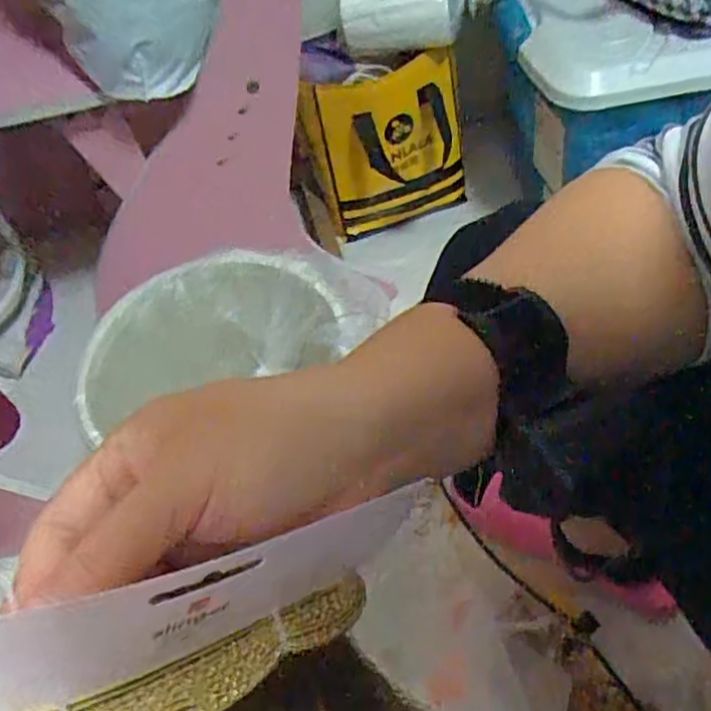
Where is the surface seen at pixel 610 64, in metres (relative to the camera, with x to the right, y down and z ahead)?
(0.292, -0.333, 0.775)

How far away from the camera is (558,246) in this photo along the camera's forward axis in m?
0.330

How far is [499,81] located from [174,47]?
0.568 m

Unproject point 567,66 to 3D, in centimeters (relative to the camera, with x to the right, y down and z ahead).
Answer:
(24.7, -33.5, 78.9)

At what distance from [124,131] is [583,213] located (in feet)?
1.846

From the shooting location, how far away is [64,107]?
68.5 centimetres

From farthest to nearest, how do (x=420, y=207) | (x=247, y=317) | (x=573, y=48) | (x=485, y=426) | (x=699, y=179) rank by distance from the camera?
(x=420, y=207) > (x=573, y=48) > (x=247, y=317) > (x=699, y=179) > (x=485, y=426)

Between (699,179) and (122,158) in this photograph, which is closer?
(699,179)

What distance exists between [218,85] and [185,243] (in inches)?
9.34

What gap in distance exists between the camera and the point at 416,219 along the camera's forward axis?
109.3cm

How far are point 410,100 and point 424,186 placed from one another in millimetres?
139

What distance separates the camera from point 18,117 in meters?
0.694

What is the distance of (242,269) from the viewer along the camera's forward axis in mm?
696

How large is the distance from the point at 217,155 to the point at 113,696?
0.668 meters

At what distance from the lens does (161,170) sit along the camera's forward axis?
787 millimetres

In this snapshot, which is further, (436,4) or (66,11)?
(436,4)

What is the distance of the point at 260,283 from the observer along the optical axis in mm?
700

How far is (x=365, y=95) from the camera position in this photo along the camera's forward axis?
0.918 metres

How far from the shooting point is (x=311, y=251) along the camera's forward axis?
0.926 metres

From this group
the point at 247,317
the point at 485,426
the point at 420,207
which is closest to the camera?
the point at 485,426

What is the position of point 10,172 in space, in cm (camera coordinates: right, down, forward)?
(-49.5, -26.4, 103.9)

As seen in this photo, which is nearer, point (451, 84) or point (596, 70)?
point (596, 70)

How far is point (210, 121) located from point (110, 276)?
0.925 feet
